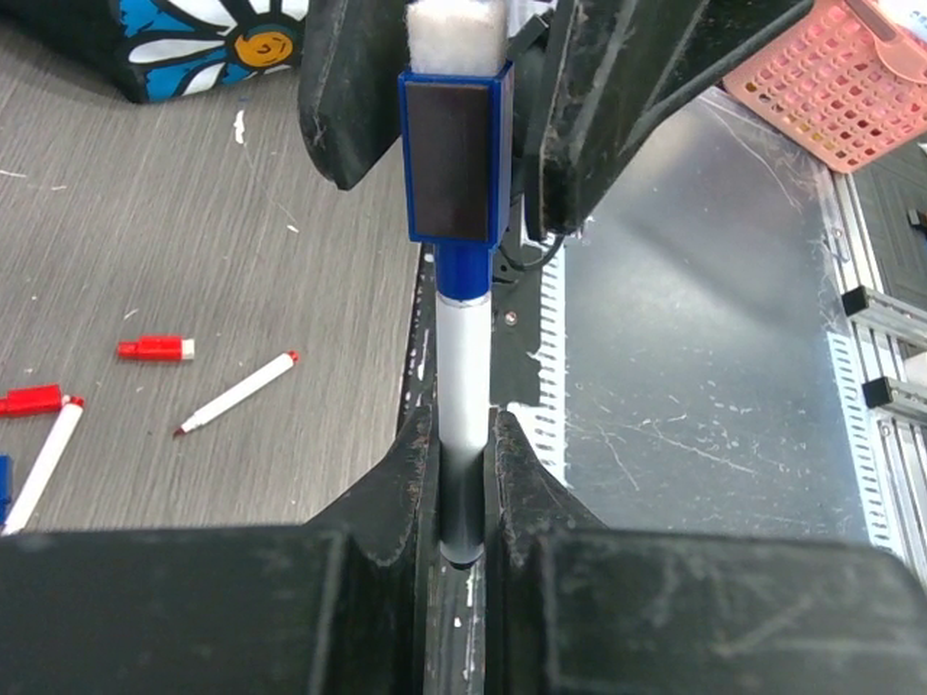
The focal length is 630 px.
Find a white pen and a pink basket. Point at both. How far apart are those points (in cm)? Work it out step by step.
White pen: at (288, 358), depth ≈ 39.9 cm
Pink basket: at (852, 87), depth ≈ 71.6 cm
Gap in the image plane ≈ 63.9 cm
Depth gap = 71.6 − 39.9 = 31.7 cm
Straight-line distance = √(gap in the image plane² + depth gap²) = √(63.9² + 31.7²) = 71.3 cm
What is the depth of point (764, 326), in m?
0.63
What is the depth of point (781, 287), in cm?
67.4
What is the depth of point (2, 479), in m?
0.31
